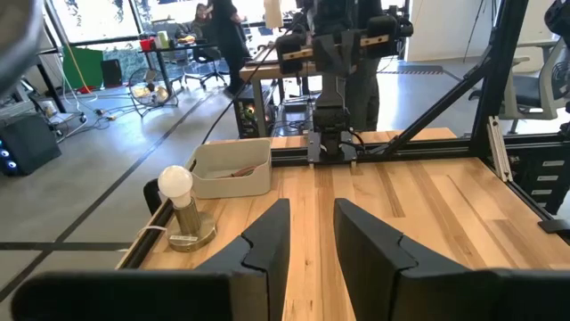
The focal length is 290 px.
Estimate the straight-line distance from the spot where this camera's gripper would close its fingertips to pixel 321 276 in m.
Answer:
0.39

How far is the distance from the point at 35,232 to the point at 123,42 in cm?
353.8

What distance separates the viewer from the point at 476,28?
448.1cm

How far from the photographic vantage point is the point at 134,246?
53.6cm

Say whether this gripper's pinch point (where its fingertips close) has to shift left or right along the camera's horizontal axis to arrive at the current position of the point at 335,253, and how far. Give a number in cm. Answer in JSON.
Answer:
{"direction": "right", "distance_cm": 7.3}

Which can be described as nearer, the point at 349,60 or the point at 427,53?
the point at 349,60

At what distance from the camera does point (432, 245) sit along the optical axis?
486 millimetres

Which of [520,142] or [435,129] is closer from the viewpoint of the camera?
[520,142]

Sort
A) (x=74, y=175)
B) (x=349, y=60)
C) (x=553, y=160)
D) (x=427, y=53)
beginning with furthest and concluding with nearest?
(x=427, y=53)
(x=74, y=175)
(x=553, y=160)
(x=349, y=60)

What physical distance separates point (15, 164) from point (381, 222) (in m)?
3.81

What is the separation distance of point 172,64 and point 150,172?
255.6cm

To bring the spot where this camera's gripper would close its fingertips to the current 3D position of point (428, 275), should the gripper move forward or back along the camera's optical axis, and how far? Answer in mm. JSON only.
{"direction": "back", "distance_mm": 61}

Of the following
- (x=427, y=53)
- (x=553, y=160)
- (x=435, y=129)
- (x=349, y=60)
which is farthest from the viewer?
(x=427, y=53)

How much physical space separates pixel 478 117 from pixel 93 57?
5.41m

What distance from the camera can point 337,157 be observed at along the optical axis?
73.5 cm

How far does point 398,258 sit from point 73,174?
341.6 cm

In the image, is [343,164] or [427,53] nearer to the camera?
[343,164]

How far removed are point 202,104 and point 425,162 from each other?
389.2cm

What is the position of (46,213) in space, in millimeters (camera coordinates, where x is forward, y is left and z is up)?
(2215, 1864, -390)

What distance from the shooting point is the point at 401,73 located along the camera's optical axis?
4463mm

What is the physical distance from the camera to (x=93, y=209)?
87.08 inches

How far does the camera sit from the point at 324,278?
0.45 metres

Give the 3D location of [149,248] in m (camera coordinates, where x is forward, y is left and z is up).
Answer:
(0.546, 0.262, -0.162)

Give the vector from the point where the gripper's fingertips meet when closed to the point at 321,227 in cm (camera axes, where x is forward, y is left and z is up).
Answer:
(44.3, -5.5, -10.4)

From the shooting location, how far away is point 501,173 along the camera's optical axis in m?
0.62

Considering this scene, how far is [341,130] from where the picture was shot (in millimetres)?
721

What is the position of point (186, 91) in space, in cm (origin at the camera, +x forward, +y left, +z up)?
(486.4, 169.5, 121.3)
